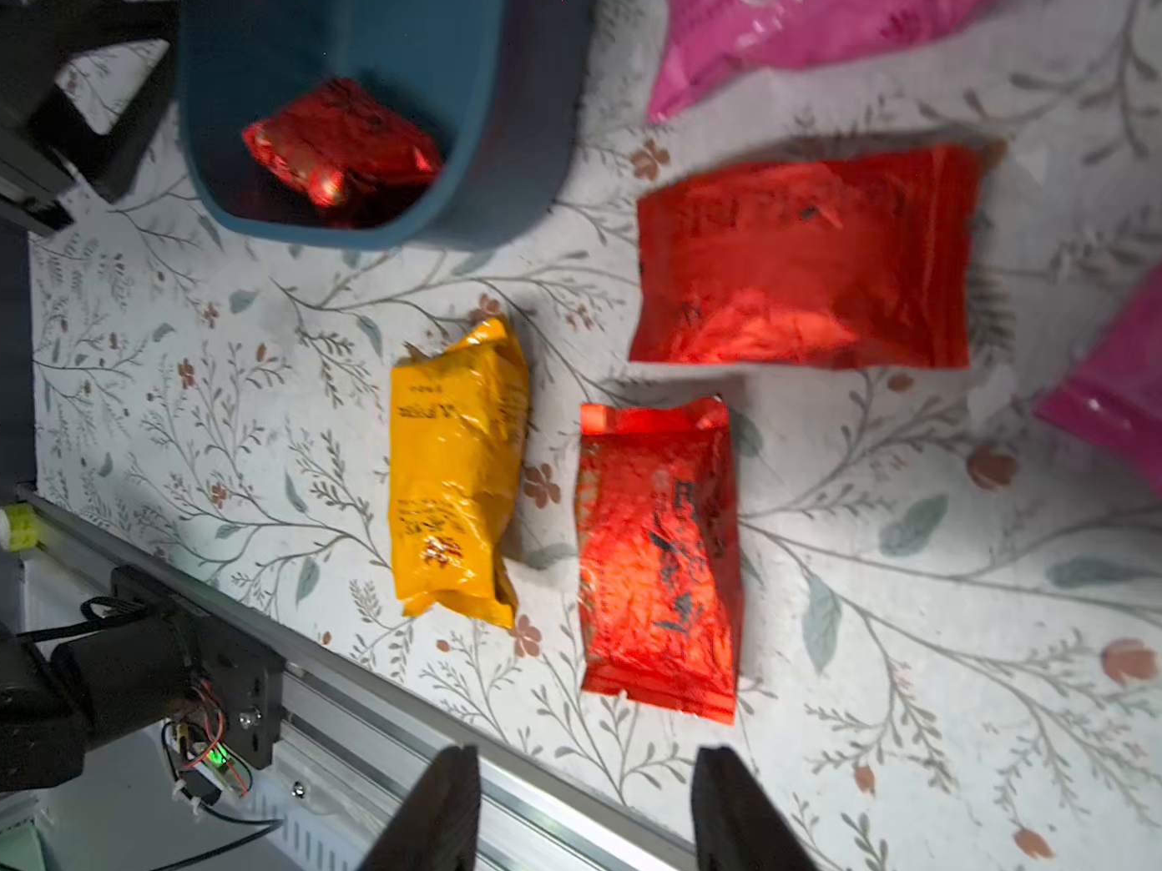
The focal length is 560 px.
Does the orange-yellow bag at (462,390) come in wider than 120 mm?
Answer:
No.
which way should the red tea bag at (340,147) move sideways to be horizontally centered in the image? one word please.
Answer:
Right.
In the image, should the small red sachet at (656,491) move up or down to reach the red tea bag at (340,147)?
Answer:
Up.
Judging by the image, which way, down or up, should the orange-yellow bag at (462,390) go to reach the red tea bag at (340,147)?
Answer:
Up.
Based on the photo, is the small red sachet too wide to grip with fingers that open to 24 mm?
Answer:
Yes.
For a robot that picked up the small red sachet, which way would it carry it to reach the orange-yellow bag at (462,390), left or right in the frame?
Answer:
Left.
